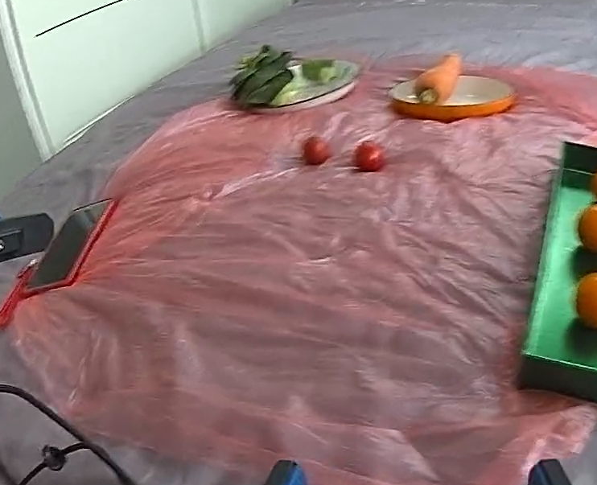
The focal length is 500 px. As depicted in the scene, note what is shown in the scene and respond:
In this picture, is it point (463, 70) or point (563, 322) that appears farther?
point (463, 70)

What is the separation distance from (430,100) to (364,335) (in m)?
0.401

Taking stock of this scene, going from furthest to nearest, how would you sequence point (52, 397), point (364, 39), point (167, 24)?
point (167, 24), point (364, 39), point (52, 397)

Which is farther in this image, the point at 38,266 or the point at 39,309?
the point at 38,266

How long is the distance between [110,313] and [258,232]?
0.151m

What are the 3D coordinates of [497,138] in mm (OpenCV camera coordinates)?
(215, -123, 520)

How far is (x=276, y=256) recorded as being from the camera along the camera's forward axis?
416 mm

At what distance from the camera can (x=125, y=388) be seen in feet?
1.122

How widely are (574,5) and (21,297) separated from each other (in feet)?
4.655

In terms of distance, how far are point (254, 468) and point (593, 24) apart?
1.267 m

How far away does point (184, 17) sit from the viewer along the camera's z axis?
1.526 metres

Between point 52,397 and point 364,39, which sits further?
point 364,39

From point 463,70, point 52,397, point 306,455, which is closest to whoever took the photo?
point 306,455

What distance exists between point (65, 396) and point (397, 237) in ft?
0.984

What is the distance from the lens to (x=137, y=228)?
1.697ft

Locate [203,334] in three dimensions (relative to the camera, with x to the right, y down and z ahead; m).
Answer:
(-0.072, 0.065, 0.360)

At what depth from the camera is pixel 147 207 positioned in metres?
0.550

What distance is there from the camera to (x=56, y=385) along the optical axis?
1.198 feet

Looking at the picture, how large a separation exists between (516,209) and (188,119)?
0.473 m

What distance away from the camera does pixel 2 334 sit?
0.433 m

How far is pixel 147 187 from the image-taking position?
594mm

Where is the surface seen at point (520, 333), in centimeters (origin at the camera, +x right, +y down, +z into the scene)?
(14.6, 5.8, 30.1)

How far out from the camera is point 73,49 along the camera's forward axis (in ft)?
3.859
